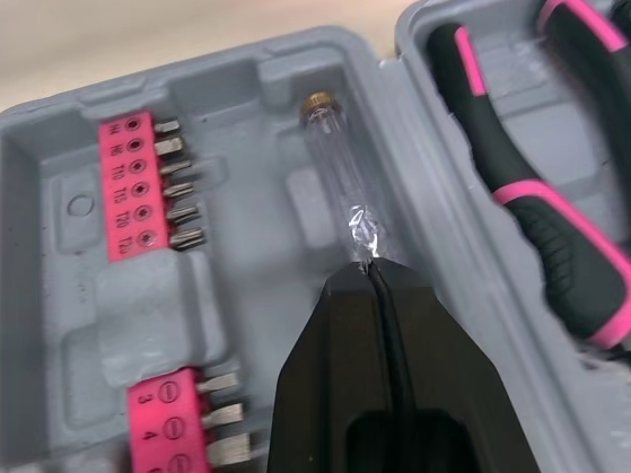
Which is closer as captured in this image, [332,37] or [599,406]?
[599,406]

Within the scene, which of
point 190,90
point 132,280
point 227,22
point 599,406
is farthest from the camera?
point 227,22

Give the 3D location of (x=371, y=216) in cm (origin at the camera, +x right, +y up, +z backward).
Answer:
(1.5, 0.5, -11.9)

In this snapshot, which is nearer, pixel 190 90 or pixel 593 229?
pixel 593 229

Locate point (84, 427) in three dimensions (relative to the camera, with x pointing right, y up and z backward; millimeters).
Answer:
(-57, -47, -110)

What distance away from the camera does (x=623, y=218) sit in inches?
4.58

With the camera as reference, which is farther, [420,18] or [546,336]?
[420,18]

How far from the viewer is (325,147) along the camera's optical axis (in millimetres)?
128

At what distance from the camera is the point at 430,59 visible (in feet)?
0.433

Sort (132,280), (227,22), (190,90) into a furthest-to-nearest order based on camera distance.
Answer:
(227,22)
(190,90)
(132,280)

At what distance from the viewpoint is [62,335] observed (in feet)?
0.394

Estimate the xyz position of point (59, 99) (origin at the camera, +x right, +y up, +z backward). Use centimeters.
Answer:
(-7.7, 4.1, -13.3)

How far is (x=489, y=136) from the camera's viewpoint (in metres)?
0.118

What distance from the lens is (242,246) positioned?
0.405 ft

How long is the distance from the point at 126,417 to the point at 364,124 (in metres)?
0.098

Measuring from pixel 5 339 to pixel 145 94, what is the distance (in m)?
0.077

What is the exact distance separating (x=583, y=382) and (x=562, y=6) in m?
0.109

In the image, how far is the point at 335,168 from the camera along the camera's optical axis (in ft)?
0.411

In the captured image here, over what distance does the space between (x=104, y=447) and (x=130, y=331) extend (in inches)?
1.07

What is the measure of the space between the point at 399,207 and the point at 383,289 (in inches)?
1.40

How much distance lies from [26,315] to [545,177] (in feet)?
0.480

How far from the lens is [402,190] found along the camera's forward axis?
11.4cm

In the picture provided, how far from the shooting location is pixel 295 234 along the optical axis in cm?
12.3
